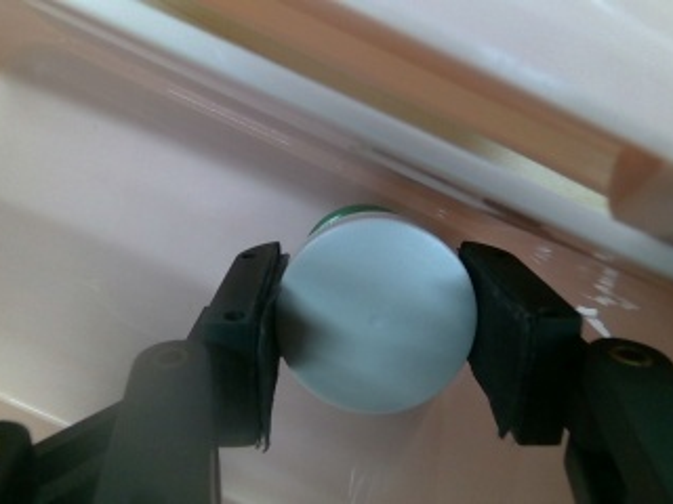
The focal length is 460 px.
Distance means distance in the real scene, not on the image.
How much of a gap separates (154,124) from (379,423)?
5.83 inches

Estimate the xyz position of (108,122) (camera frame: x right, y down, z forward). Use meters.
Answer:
(-0.086, -0.049, 0.170)

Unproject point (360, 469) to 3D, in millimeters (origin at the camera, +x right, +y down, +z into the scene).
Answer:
(10, 92, 194)

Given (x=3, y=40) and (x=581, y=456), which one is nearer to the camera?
(x=581, y=456)

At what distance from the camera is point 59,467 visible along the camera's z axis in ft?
0.193

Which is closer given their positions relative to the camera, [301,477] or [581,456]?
[581,456]

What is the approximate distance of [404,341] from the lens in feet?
0.288

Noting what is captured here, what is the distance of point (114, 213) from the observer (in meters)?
0.176

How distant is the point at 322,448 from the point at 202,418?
150 millimetres

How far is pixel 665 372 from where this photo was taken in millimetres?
64

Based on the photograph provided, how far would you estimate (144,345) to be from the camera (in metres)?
0.185

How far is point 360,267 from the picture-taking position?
0.087 meters

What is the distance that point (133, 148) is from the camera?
17.2 cm

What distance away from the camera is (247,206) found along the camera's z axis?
6.89 inches

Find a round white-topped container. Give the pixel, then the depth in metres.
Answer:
(375, 313), 0.087 metres

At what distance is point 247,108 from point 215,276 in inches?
2.58

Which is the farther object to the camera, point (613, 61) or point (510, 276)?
point (510, 276)
